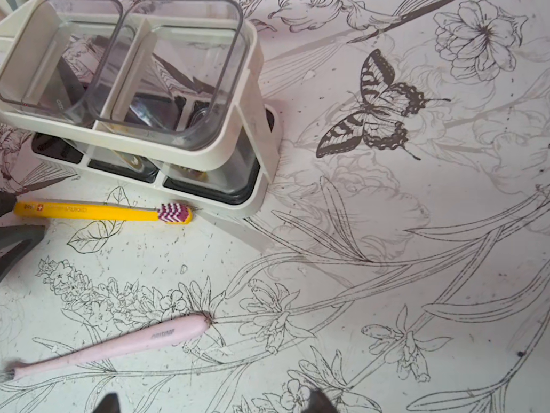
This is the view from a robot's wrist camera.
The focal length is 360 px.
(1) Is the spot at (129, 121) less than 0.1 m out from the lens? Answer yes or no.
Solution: No.
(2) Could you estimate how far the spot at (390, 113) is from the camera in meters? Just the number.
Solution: 0.277
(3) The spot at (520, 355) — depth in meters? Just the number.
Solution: 0.221
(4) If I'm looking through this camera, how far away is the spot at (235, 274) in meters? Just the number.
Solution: 0.256
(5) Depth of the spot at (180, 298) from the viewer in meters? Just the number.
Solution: 0.256
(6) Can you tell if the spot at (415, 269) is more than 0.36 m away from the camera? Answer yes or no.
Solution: No.
